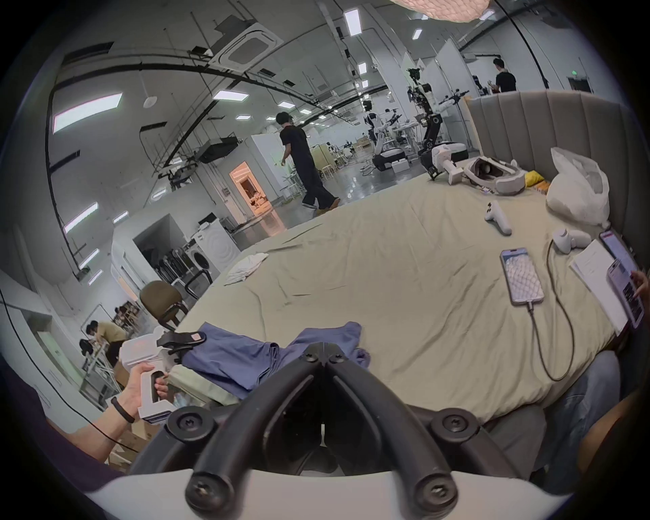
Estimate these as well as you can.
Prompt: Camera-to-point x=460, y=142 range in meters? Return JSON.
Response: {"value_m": 2.66}

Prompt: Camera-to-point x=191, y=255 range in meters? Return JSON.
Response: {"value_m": 2.66}

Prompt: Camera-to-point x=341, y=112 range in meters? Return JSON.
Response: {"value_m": 6.14}

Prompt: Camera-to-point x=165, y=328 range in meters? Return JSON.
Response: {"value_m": 1.02}

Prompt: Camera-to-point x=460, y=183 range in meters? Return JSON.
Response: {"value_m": 0.68}

